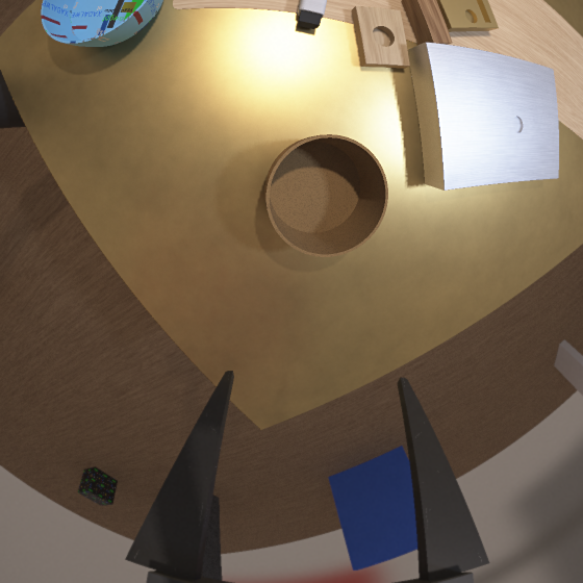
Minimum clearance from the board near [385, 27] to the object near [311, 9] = 2.8cm
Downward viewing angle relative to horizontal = 61 degrees
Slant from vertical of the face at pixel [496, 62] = 90 degrees
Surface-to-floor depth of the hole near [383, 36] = 1.0cm
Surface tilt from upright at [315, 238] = 6 degrees
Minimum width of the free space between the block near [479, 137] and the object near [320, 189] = 7.3cm
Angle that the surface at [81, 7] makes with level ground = 0 degrees
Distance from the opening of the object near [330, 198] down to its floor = 5.3cm
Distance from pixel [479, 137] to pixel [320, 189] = 18.3cm
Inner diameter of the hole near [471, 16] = 1.8cm
